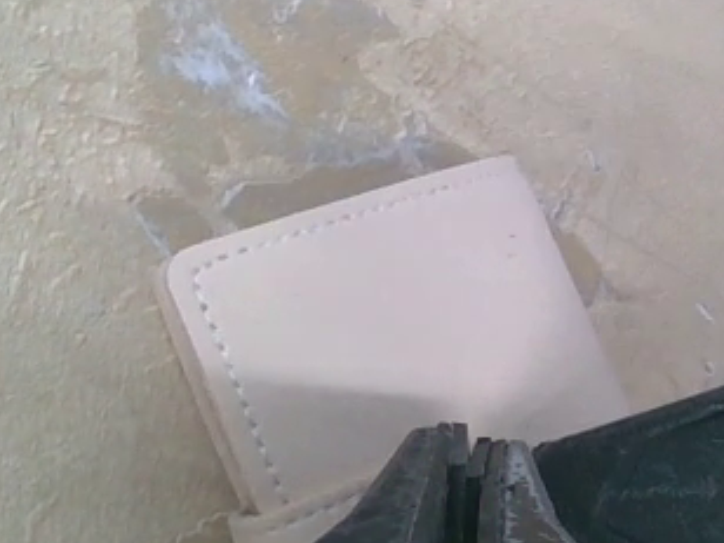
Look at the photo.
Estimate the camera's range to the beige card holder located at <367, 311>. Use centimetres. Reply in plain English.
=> From the viewpoint of this photo, the beige card holder located at <367, 311> is 15.3 cm away.
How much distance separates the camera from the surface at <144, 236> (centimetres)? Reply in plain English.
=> The camera is separated from the surface at <144, 236> by 17.8 cm.
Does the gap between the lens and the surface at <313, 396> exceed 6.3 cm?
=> yes
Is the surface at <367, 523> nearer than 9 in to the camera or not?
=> yes
